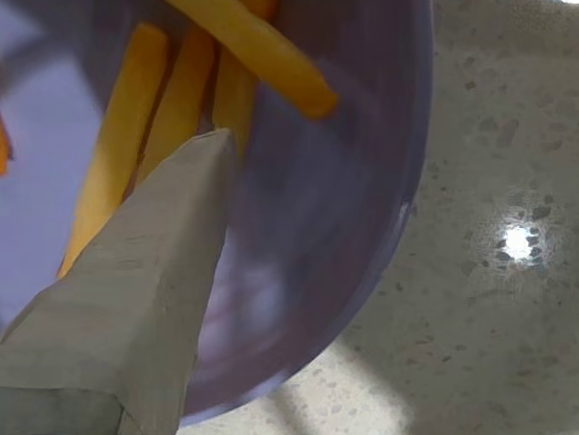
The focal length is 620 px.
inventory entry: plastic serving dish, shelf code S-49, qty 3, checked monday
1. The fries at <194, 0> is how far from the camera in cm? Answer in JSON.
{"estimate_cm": 12.3}
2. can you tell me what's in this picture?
a grey gripper finger reaches over some yellow fry-like pieces in a purple container on a speckled surface.
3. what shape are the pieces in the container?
long, thin sticks
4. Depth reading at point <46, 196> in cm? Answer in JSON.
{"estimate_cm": 16.8}
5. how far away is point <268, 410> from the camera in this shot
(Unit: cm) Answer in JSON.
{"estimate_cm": 18.4}
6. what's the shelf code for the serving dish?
S-49
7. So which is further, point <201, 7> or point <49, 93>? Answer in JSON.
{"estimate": "point <49, 93>"}
